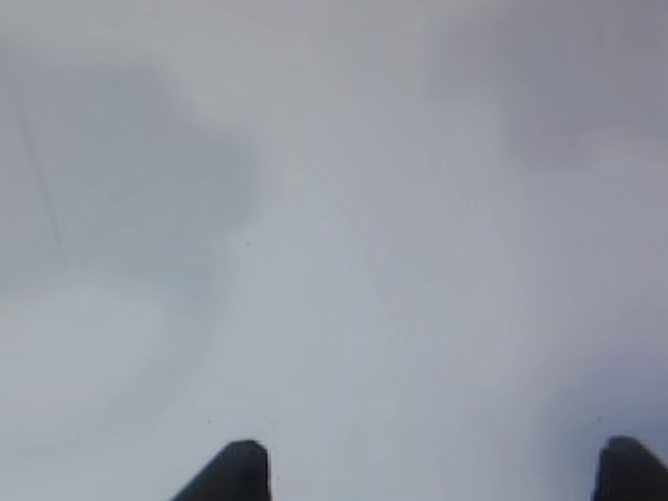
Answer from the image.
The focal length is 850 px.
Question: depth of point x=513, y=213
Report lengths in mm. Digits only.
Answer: 273

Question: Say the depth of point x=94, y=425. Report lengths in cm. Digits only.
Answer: 26.7

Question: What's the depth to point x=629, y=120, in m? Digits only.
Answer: 0.275

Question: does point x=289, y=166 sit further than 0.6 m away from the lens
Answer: No.

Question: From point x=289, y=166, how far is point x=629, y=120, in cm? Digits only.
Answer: 11.3

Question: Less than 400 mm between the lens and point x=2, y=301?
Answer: Yes.

